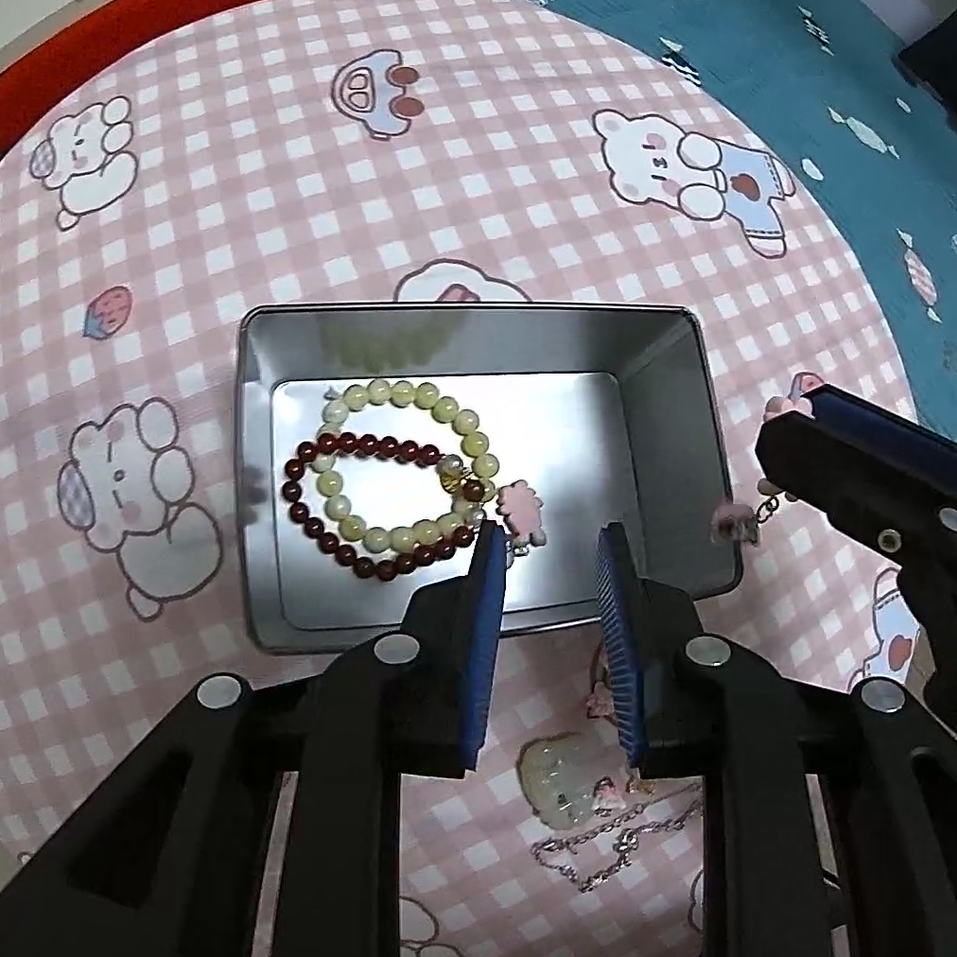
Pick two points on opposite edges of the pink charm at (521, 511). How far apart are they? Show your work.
True size ≈ 2.6 cm
Endpoints: (509, 484), (537, 546)
Size in pixels = √((537 - 509)² + (546 - 484)²) = 68 px
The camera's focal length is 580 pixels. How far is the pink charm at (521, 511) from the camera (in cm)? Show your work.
Depth = focal length · true size / size in pixels = 580 · 2.6 / 68 = 22.2 cm
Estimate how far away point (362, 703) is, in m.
0.066
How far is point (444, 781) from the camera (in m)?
0.179
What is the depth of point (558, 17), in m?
0.317
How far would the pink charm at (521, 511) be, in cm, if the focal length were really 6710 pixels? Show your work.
Depth = focal length · true size / size in pixels = 6710 · 2.6 / 68 = 256.6 cm
